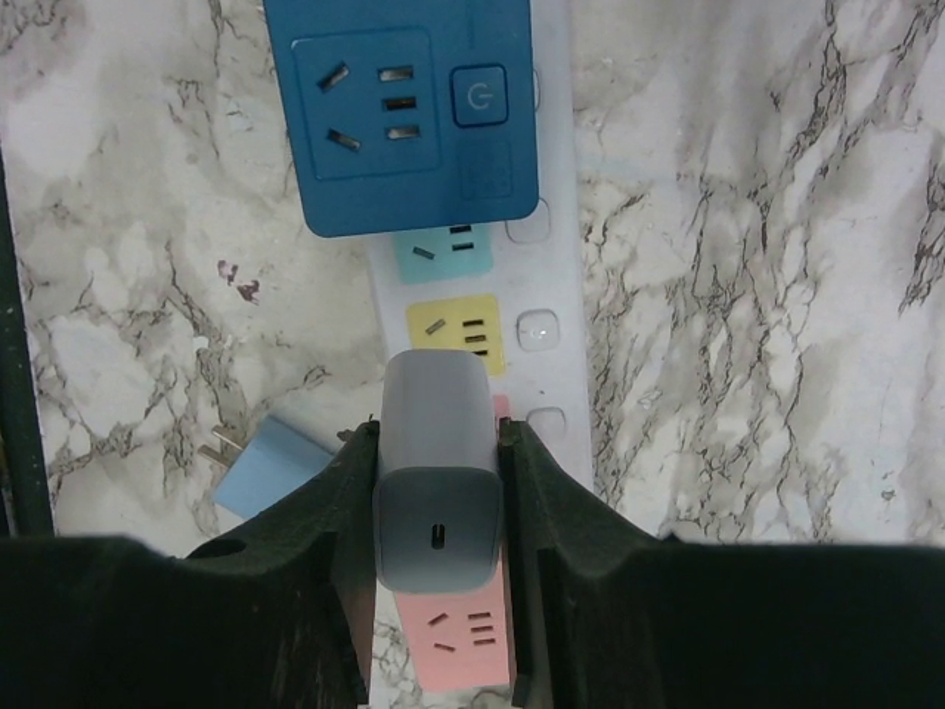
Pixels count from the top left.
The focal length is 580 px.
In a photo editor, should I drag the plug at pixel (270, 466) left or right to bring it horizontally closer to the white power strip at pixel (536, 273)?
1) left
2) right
2
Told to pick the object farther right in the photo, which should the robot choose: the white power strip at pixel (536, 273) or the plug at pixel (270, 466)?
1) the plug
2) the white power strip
2
